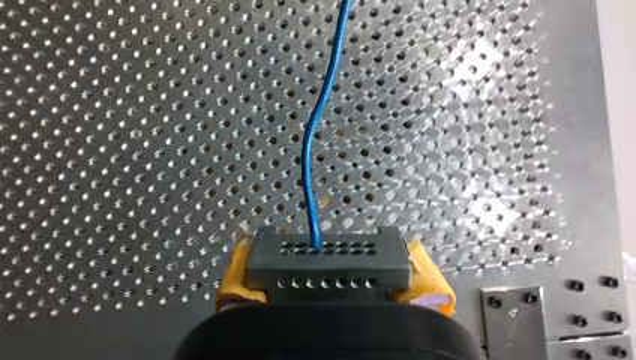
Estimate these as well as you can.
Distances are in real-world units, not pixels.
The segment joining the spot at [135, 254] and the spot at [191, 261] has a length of 0.050m.
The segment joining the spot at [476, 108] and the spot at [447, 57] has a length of 0.051m.
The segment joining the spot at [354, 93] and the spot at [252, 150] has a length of 0.103m.
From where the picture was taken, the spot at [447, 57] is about 0.394m away.
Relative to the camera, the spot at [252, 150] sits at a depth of 0.400m.
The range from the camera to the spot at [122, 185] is 0.404m.
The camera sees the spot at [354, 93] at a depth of 0.397m.
